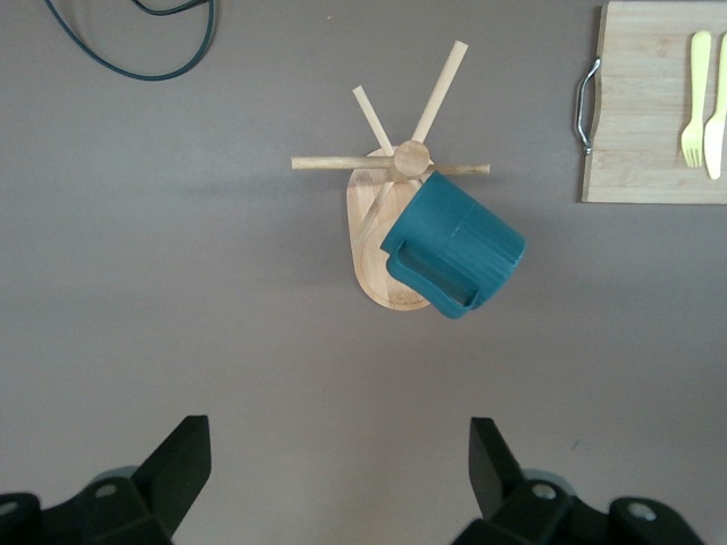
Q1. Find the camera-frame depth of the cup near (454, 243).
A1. 33.9 centimeters

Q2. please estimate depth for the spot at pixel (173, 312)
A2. 62.3 centimeters

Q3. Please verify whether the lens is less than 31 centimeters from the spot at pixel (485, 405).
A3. No

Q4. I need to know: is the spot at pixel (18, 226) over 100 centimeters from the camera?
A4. No

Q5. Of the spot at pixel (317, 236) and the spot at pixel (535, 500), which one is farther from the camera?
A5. The spot at pixel (317, 236)

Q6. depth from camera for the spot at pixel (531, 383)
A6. 64.0 centimeters

